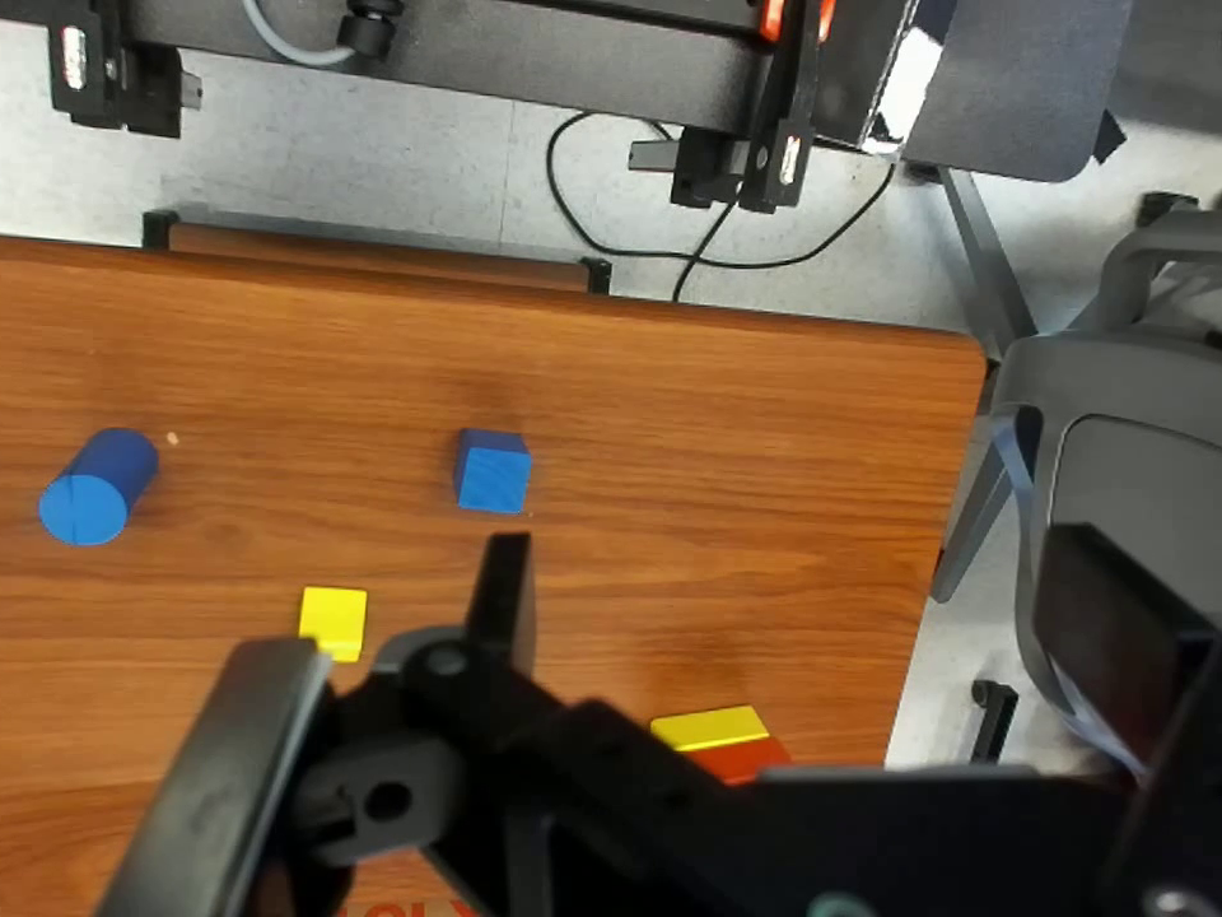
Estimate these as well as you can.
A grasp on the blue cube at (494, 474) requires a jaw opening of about 3.3 centimeters.
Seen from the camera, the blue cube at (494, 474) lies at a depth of 42.5 centimeters.
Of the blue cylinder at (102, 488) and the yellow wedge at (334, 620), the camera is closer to the blue cylinder.
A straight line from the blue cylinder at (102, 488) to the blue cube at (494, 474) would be 15.5 centimeters long.
